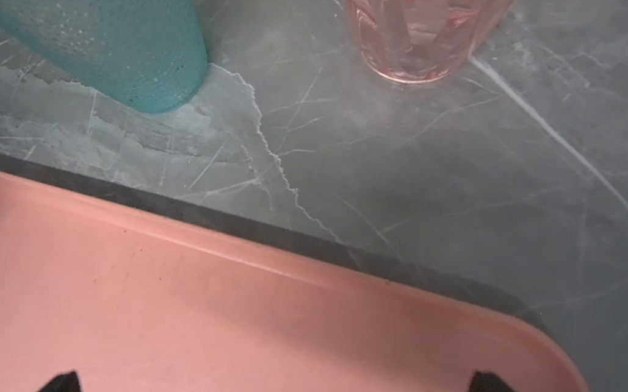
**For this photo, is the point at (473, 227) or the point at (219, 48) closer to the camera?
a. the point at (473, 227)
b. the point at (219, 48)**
a. the point at (473, 227)

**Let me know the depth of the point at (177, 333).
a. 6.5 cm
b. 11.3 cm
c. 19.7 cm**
c. 19.7 cm

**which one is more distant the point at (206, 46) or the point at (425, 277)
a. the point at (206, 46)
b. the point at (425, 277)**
a. the point at (206, 46)

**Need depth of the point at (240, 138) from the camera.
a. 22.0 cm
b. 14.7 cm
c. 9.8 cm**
a. 22.0 cm

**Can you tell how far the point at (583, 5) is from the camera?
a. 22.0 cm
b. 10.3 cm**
a. 22.0 cm

